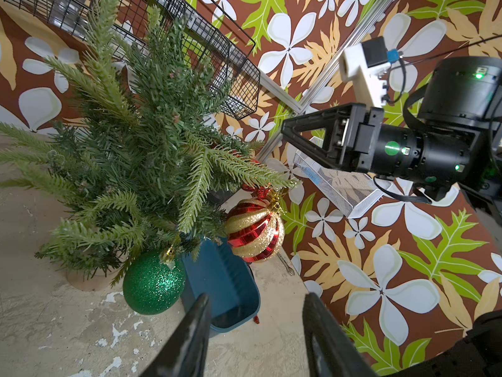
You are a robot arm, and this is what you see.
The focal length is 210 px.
Query: How far is the green glitter ball seen at 153,284 laterally from where the fingertips are?
(A) left 9.5 cm
(B) right 9.5 cm
Result: (A) left 9.5 cm
Query: how far is the red-and-gold ball seen at 253,224 off the gripper centerline, left or right (cm)?
Result: left 0.4 cm
